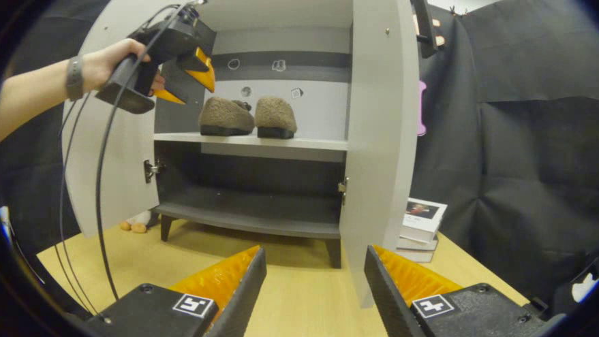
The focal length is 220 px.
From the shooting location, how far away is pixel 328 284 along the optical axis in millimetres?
395

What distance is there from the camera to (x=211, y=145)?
702 millimetres

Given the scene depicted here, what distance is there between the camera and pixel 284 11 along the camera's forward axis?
50.2 centimetres

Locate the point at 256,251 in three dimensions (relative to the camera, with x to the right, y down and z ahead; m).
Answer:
(-0.031, 0.065, 0.141)

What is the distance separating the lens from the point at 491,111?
2.415 ft

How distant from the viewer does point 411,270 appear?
9.8cm

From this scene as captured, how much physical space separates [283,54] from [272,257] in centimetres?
68.9

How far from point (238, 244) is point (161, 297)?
0.509 m

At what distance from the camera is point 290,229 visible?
416mm

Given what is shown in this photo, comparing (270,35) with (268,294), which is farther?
(270,35)

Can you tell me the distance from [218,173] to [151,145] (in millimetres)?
293

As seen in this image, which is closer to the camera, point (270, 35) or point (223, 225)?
point (223, 225)

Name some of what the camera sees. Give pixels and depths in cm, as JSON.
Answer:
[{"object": "wooden floor", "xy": [299, 321], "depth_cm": 28.5}]

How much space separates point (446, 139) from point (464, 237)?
663mm

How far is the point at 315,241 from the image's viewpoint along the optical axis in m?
0.573

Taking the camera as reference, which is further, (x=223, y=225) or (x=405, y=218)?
(x=405, y=218)

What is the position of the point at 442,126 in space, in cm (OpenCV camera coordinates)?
(67.6, -22.2, 86.0)

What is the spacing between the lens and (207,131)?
16.02 inches
